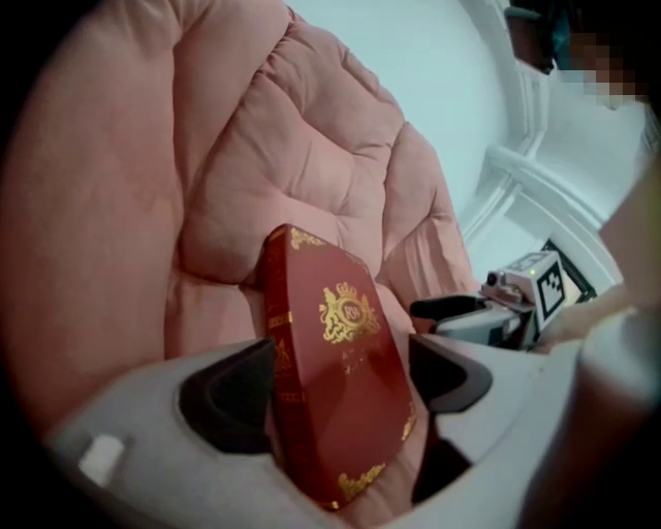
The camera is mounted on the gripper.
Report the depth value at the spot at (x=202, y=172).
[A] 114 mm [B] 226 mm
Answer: A
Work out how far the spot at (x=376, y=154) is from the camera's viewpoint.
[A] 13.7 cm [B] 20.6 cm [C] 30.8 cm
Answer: C
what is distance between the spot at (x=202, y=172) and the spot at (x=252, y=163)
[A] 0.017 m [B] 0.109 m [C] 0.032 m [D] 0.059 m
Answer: D
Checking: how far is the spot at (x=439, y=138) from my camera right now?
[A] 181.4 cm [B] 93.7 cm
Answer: B
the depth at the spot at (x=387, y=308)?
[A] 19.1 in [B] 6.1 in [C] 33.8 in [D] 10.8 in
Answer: D
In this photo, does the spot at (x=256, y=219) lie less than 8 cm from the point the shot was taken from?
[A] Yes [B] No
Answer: B
